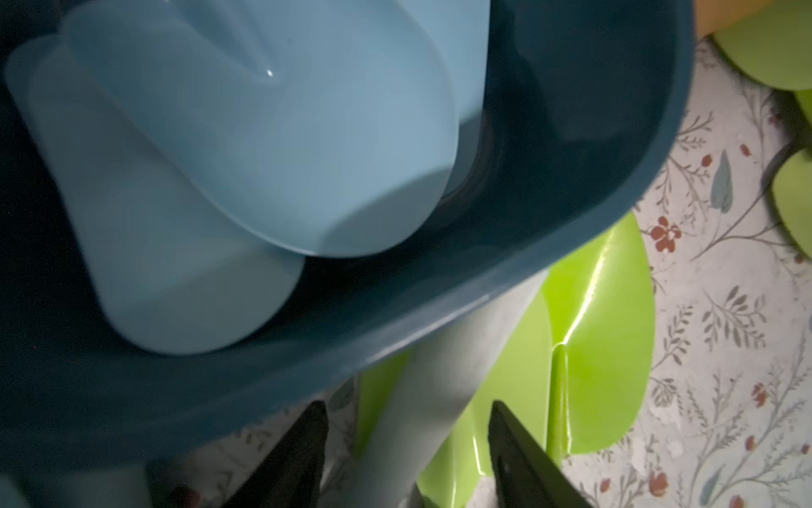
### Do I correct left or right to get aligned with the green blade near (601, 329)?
Right

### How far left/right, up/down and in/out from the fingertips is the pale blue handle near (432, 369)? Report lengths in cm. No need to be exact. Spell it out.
Right by one centimetre; up by two centimetres; back by zero centimetres

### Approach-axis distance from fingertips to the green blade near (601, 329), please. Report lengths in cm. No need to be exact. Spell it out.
Three centimetres

